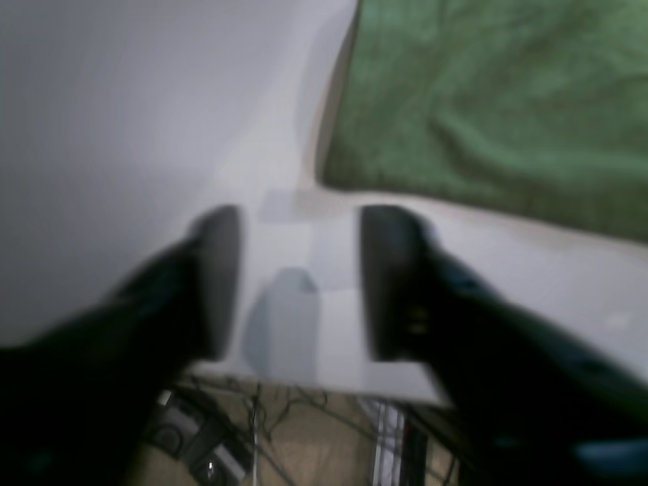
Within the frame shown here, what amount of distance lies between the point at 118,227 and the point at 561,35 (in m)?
0.230

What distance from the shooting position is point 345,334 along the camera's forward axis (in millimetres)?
152

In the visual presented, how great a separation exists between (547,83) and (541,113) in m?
0.017

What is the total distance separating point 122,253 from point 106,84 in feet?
0.244

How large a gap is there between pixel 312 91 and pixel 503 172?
94 mm

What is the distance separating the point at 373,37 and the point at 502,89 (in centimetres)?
6.7

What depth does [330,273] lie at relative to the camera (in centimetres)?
15.4

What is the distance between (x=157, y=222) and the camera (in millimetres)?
147

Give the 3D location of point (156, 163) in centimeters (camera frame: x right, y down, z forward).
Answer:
(-7.0, -3.3, 15.1)

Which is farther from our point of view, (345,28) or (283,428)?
(283,428)

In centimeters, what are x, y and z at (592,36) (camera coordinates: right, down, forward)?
(13.7, -10.5, 19.3)

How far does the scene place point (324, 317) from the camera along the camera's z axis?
15.2 centimetres

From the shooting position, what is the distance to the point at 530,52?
185 millimetres

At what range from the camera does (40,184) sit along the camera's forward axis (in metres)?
0.144

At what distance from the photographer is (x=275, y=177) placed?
0.157m

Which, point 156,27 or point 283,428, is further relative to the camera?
point 283,428

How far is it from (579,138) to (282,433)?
2.867ft

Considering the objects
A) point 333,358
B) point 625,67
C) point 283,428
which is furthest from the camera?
point 283,428

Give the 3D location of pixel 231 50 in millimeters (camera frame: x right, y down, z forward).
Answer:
(-41, -86, 163)

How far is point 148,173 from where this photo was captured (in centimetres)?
15.0

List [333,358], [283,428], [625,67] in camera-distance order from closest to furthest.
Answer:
[333,358]
[625,67]
[283,428]

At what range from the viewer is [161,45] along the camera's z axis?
160 mm

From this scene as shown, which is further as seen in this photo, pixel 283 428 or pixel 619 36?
pixel 283 428
